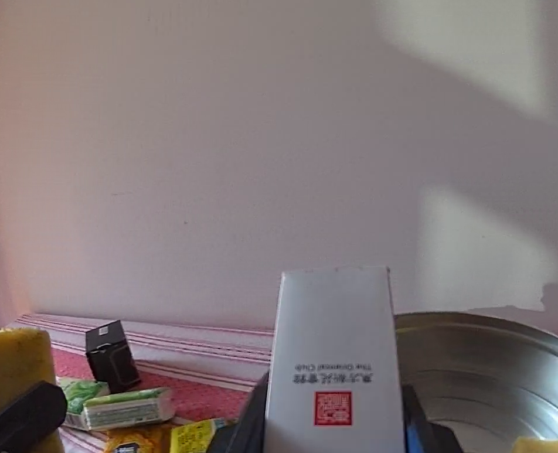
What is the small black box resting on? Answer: a red and white striped cloth
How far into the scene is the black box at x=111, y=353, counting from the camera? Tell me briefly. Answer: 32.0 cm or so.
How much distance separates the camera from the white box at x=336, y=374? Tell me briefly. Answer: The depth is 9.7 cm.
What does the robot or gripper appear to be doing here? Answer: It seems to be picking up or moving a box near a metal bowl or pan.
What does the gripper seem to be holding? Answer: a white box
